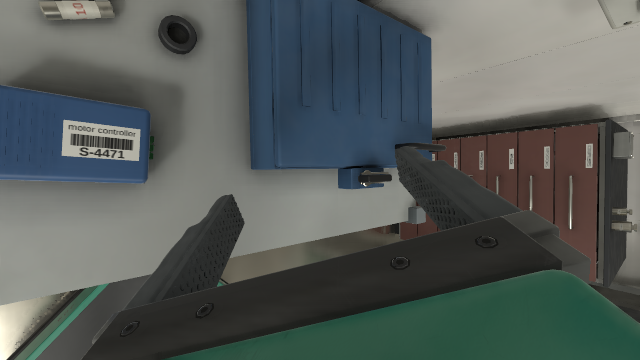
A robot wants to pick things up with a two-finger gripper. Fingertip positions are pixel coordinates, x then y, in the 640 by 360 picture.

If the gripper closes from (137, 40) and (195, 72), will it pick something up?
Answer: No

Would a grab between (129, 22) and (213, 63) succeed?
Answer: Yes

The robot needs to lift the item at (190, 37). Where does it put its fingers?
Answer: [[147, 19], [203, 54]]

